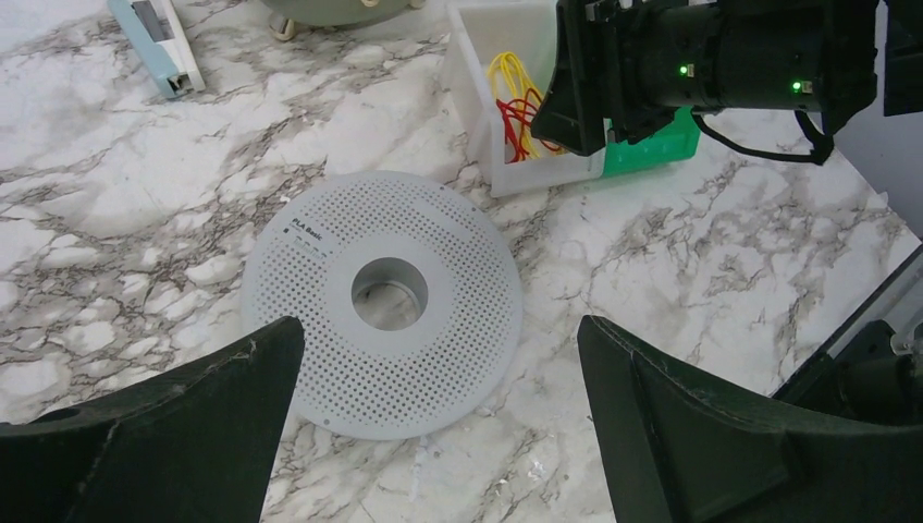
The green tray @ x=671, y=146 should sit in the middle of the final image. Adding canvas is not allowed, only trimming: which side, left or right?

Left.

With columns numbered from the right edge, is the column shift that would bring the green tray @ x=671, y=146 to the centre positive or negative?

Positive.

